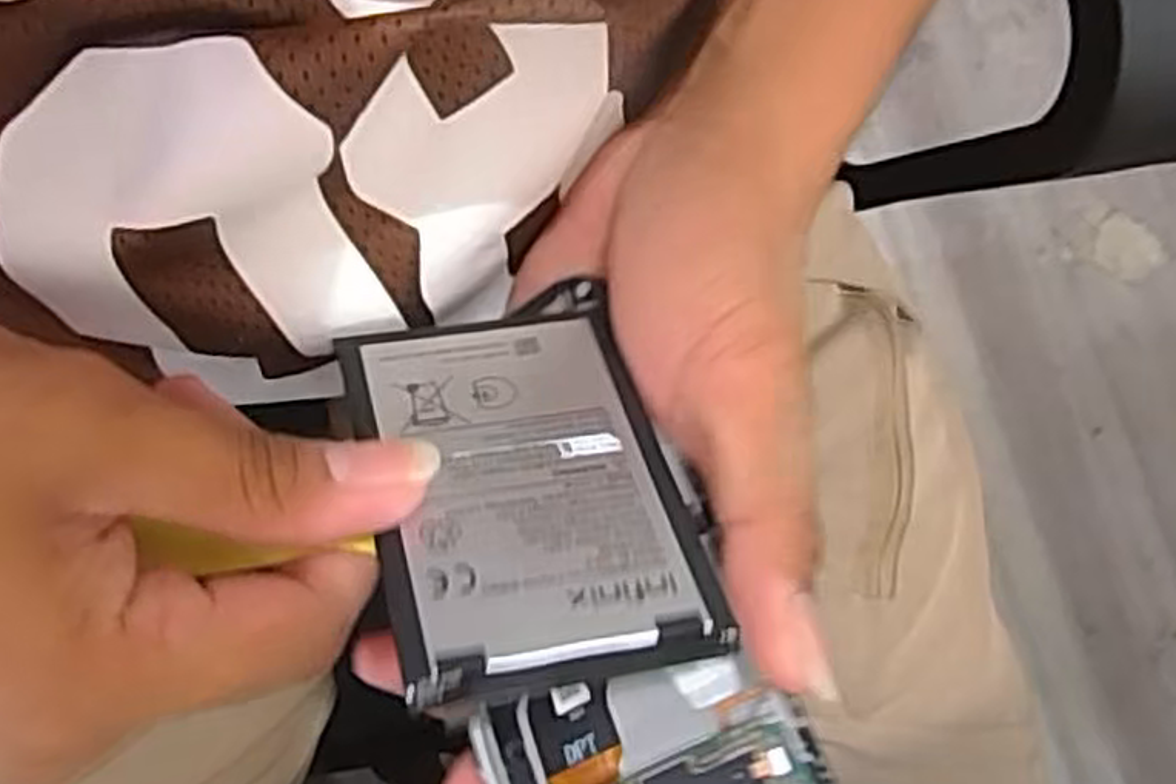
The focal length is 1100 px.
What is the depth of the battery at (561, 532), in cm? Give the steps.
Edges: (505, 322), (574, 683)
Real size ≈ 7.7 cm
Size in pixels = sqrt((574 - 505)^2 + (683 - 322)^2) = 368 px
Depth = focal length * real size / size in pixels = 1100 * 7.7 / 368 = 23.0 cm
